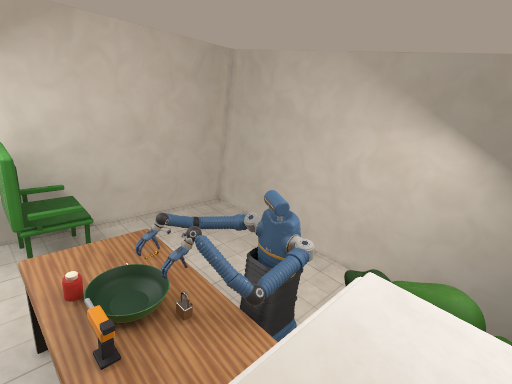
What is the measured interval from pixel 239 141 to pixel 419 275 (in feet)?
10.517

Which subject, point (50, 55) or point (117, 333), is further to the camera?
point (50, 55)

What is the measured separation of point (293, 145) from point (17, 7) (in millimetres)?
3291

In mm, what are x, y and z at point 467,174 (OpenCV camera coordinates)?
(2005, -166, 2692)

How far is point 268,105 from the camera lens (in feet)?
13.922

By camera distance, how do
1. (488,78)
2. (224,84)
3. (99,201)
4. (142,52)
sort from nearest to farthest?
(488,78) → (142,52) → (99,201) → (224,84)

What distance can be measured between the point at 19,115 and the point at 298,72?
3.250 m

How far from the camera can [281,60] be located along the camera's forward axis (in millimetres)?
3957

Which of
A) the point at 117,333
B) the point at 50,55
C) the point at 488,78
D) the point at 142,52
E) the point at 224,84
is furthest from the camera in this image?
the point at 224,84

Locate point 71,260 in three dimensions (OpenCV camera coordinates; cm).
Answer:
(-126.8, 47.1, 195.2)

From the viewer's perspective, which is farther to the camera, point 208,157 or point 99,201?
point 208,157

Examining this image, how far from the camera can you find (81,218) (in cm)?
300.6

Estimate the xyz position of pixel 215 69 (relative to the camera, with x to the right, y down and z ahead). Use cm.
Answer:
(-63.5, -192.0, 445.0)

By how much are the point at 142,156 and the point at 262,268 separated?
112.62 inches

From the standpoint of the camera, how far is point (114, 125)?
3663mm

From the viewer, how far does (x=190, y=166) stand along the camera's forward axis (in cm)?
471.9

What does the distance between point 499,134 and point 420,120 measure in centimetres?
65.1

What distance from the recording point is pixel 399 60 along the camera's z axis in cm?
294.1

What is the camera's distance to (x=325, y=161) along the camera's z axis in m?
3.724

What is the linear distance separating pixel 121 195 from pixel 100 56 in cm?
178.7

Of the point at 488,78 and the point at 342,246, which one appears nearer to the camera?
the point at 488,78

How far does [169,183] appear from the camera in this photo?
4.538 metres

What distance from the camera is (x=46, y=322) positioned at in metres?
1.465
